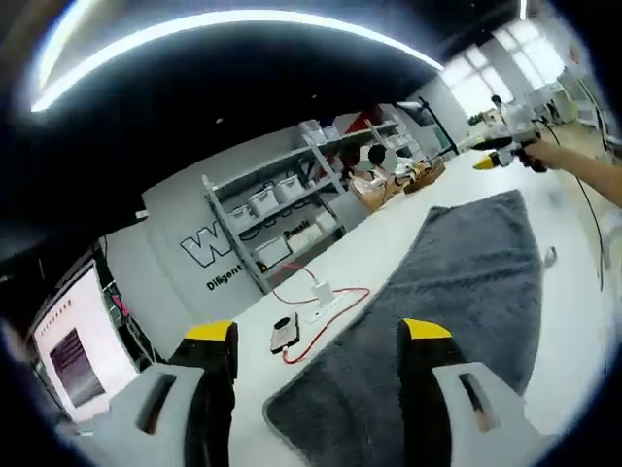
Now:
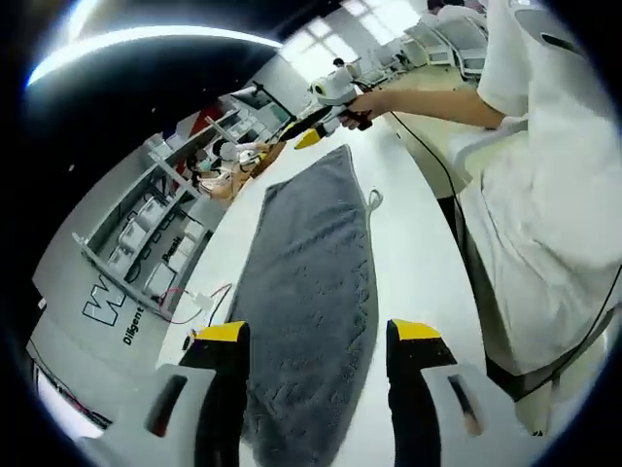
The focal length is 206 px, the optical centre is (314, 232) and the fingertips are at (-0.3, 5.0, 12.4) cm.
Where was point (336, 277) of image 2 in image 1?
[503, 326]
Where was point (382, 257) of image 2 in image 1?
[549, 319]
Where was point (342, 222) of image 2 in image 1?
[517, 270]
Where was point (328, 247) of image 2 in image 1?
[499, 292]
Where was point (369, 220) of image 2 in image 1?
[543, 277]
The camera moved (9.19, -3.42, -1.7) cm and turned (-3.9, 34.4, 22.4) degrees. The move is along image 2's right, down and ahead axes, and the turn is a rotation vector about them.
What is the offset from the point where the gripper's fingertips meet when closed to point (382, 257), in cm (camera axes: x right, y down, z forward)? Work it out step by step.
Same point in image 1: (549, 319)
Lens distortion: too large to triangulate
Depth by eye ≈ 24.1 cm
Right of the camera ≈ 8.3 cm
Down from the camera ≈ 3.0 cm
Offset = (right, down, depth) − fingertips = (8.3, 3.0, 24.1) − (-0.3, 5.0, 12.4) = (8.6, -2.0, 11.7) cm
Would the fingertips close on that exact spot? no
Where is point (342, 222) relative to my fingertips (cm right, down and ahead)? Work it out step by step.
Same point in image 1: (517, 270)
Lens distortion: too large to triangulate
Depth by eye ≈ 33.4 cm
Right of the camera = (x − centre x) × depth ÷ focal length = (342 − 314) × 33.4 ÷ 206 = 4.5 cm
Down from the camera = (y − centre y) × depth ÷ focal length = (222 − 232) × 33.4 ÷ 206 = -1.6 cm
Offset = (right, down, depth) − fingertips = (4.5, -1.6, 33.4) − (-0.3, 5.0, 12.4) = (4.8, -6.6, 21.0) cm
Would the fingertips close on that exact spot? no
